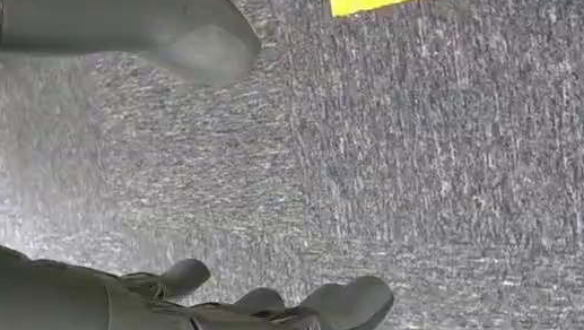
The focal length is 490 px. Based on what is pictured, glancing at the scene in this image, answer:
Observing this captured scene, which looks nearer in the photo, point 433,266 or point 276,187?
point 433,266

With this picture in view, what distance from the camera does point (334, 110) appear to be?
2.287 ft

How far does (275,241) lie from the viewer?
0.801m

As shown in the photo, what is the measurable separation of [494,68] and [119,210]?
78.3 cm

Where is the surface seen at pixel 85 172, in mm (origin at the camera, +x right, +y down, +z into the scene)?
(-470, 17, 1078)

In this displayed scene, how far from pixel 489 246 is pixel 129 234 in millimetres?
721

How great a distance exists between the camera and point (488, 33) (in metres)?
0.569

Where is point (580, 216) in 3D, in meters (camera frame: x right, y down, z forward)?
(0.314, 0.057, 0.552)

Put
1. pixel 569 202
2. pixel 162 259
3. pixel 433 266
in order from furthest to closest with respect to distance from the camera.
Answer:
pixel 162 259 → pixel 433 266 → pixel 569 202

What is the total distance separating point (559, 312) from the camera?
0.580 metres

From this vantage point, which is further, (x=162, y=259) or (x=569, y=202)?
(x=162, y=259)

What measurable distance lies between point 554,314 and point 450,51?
33.2 centimetres

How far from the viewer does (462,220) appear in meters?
0.624

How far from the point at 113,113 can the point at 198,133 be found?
24.0 cm

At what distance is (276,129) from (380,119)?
6.79 inches

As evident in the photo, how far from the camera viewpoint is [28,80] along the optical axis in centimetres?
113.8

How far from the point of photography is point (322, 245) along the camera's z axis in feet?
2.458

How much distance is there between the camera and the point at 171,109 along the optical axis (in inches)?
34.84

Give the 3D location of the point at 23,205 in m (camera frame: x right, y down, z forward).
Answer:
(-0.728, 0.108, 1.269)

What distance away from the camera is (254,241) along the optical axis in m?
0.827

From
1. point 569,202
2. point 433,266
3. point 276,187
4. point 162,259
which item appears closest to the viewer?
point 569,202

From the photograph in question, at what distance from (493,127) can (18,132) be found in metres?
1.129

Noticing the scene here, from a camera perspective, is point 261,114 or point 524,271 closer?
point 524,271
